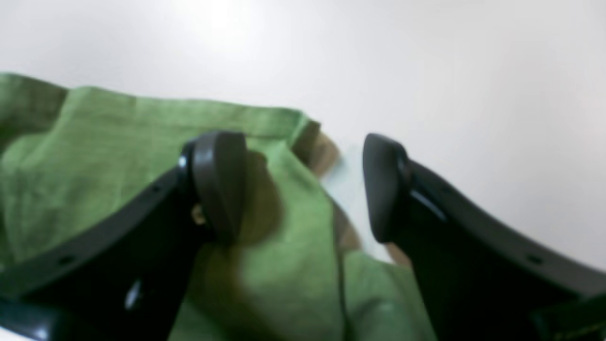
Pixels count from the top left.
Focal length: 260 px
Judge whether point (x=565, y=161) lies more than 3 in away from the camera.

yes

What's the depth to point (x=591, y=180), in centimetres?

about 11.5 cm

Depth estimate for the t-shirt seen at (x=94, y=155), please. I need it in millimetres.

about 112 mm

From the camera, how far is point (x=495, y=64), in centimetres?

about 11.8 cm

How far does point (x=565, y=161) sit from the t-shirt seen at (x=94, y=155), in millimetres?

about 209 mm

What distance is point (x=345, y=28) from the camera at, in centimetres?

about 12.3 cm

